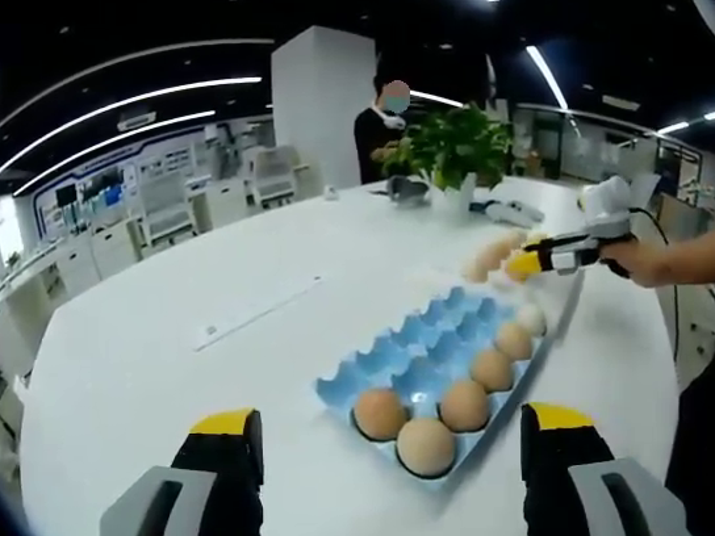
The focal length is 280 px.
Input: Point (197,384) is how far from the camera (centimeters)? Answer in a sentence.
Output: The camera is separated from point (197,384) by 26.4 centimeters.
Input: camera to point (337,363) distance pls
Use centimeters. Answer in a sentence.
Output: Along the camera's viewing axis, point (337,363) is 28.8 centimeters out.
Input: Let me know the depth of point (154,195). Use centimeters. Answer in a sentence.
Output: Point (154,195) sits 173.3 centimeters from the camera.
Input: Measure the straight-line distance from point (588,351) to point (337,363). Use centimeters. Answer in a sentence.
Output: Point (588,351) and point (337,363) sit about 30.1 centimeters from each other.
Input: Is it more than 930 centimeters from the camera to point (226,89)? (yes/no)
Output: No.
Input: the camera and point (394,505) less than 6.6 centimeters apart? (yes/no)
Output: No.
